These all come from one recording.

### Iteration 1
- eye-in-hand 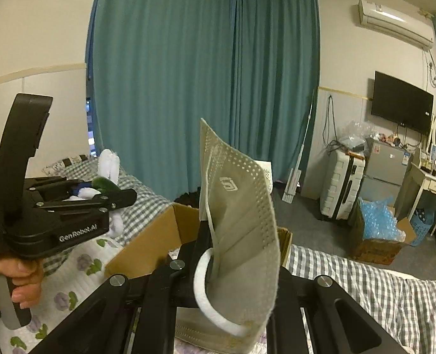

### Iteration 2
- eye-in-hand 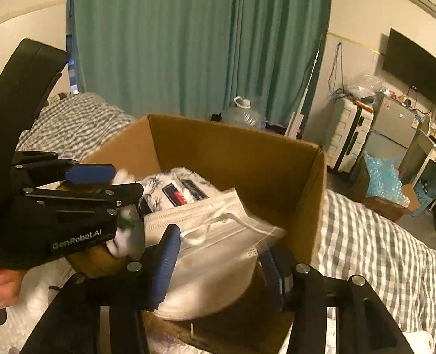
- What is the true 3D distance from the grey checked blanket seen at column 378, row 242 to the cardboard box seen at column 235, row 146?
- 27 cm.
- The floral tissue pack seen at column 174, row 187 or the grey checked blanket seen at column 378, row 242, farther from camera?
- The grey checked blanket.
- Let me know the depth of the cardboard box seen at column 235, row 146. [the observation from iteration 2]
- 21 cm.
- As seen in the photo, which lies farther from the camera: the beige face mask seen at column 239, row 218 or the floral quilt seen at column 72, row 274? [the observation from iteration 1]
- The floral quilt.
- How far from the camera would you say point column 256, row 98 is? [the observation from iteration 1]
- 193 cm.
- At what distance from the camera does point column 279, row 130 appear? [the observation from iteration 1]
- 192 cm.
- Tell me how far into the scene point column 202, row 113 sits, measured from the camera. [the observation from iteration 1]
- 166 cm.
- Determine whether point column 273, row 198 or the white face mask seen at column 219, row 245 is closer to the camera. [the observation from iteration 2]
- The white face mask seen at column 219, row 245.
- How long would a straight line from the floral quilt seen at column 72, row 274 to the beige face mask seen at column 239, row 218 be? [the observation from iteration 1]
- 42 cm.
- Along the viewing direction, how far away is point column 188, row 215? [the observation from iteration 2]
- 15 cm.
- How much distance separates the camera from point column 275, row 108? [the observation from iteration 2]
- 187 cm.
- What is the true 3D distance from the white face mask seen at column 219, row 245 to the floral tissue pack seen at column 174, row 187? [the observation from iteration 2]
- 8 cm.
